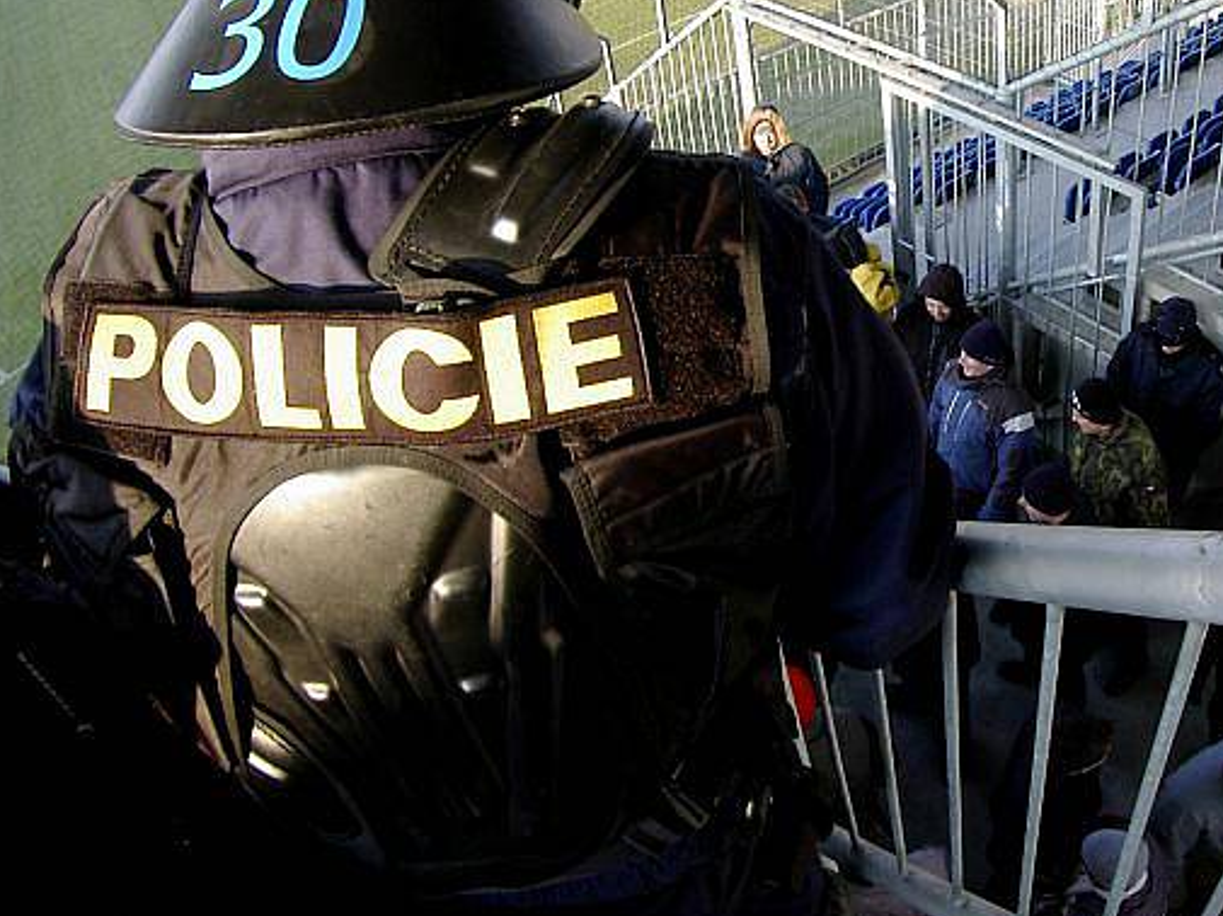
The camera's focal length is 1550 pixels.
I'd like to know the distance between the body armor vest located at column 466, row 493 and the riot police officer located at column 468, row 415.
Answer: about 46 mm
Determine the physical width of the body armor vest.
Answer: about 491 mm
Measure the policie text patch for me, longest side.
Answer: about 332 mm
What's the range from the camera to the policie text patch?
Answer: about 896 mm
